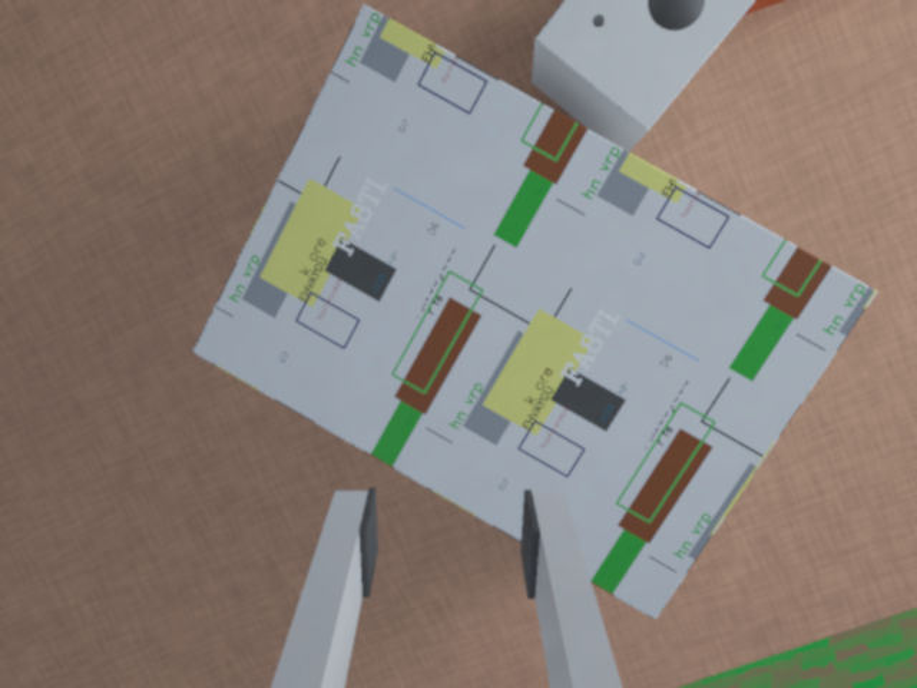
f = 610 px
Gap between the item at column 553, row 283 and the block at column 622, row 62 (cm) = 2.0
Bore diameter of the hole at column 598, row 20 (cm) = 0.5
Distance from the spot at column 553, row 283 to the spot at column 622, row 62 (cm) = 10.2
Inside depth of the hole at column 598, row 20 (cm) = 0.6
